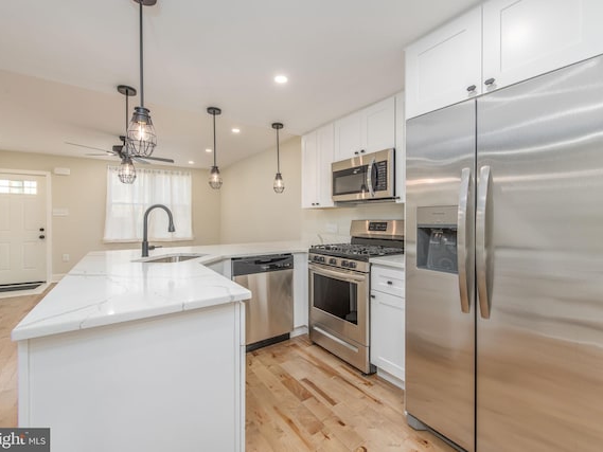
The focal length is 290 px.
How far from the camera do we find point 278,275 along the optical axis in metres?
2.87

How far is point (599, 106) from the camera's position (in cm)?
100

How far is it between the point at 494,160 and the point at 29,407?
75.2 inches

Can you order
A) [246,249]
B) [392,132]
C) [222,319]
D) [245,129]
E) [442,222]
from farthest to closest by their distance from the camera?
[245,129] → [246,249] → [392,132] → [442,222] → [222,319]

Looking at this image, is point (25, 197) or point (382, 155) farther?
point (25, 197)

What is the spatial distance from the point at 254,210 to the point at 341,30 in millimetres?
4028

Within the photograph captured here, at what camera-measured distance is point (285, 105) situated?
2.78 metres

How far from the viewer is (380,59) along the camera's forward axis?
196 centimetres

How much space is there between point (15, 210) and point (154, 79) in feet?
16.5

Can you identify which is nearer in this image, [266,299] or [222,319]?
[222,319]

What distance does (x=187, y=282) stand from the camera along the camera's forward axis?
1.45m

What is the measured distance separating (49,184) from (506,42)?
6.94m

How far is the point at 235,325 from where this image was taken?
1.26 meters

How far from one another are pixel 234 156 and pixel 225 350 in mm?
4764

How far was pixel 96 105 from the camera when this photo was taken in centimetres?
315

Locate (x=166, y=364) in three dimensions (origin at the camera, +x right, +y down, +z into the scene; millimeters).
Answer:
(-497, 516, 1110)

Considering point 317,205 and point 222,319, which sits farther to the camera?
point 317,205

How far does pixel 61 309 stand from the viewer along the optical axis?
1.03 metres

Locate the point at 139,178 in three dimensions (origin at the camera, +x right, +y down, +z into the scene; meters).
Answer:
(-3.28, -0.97, 6.11)

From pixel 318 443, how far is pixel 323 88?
8.13ft

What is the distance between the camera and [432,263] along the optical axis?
1.60 meters

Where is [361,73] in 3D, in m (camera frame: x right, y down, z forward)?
(0.46, -1.14, 2.16)

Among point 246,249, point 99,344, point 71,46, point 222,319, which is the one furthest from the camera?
point 246,249
